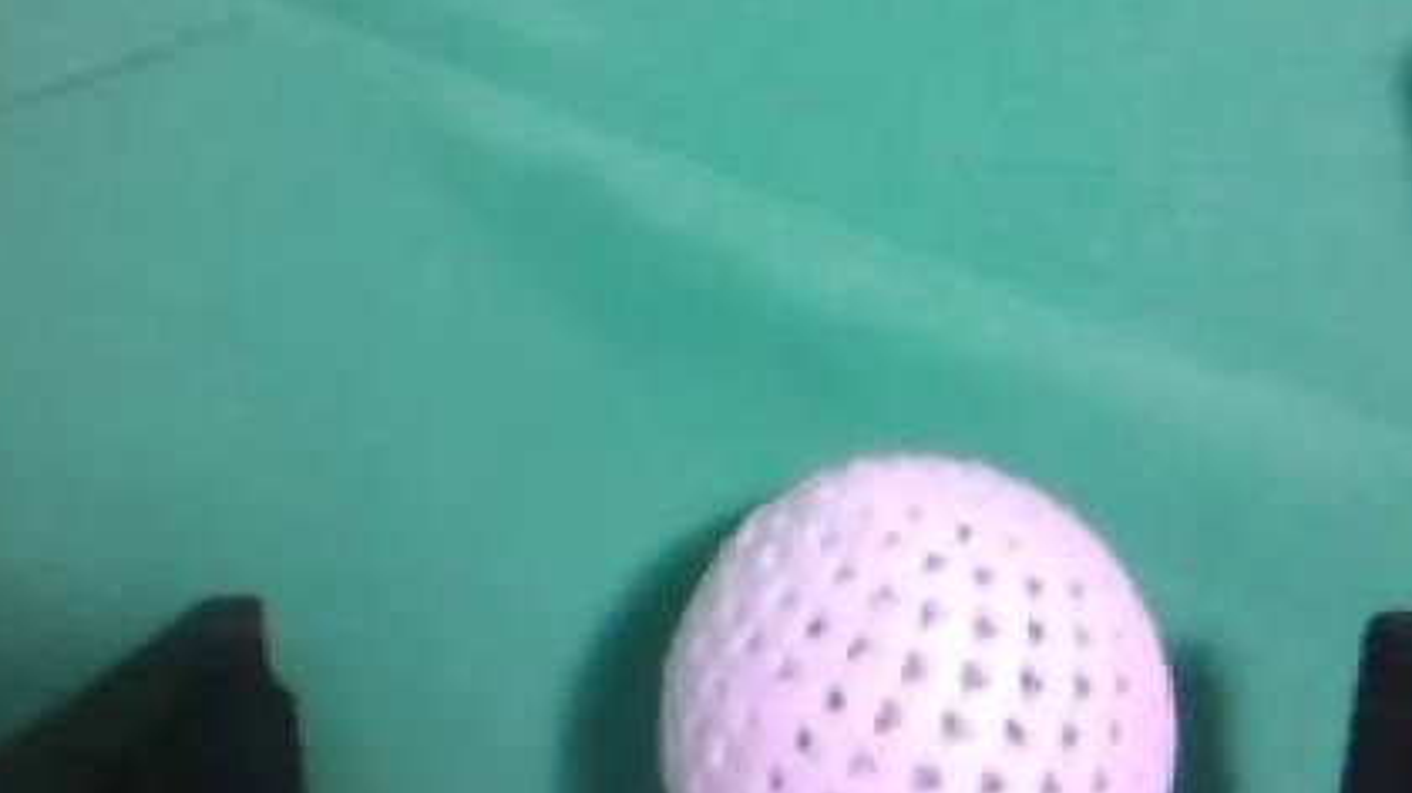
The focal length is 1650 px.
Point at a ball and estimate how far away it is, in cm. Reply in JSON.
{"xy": [919, 730], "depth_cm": 12.2}
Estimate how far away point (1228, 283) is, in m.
0.164
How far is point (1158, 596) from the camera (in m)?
0.163
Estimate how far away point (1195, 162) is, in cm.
16.4
